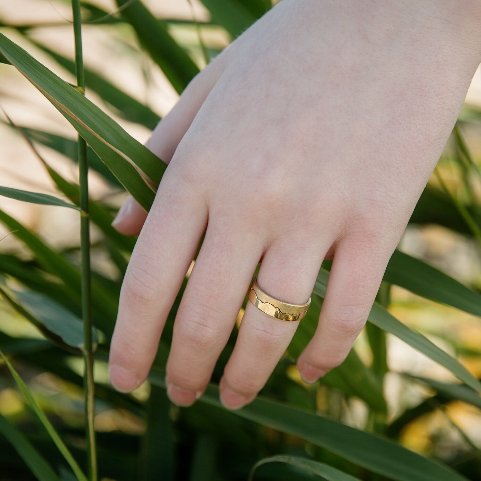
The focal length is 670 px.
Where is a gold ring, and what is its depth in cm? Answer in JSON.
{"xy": [276, 305], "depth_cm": 22.5}
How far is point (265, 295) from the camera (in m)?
0.225
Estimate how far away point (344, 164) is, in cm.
21.9
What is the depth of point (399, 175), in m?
0.224
